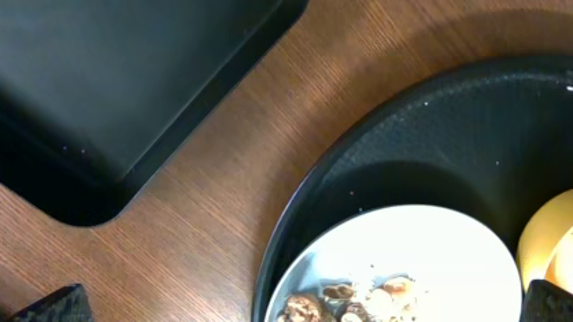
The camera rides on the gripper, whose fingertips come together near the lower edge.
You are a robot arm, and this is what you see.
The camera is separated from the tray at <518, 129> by 11.9 inches.
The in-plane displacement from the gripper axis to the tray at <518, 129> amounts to 5.6 inches to the right and 1.9 inches down.
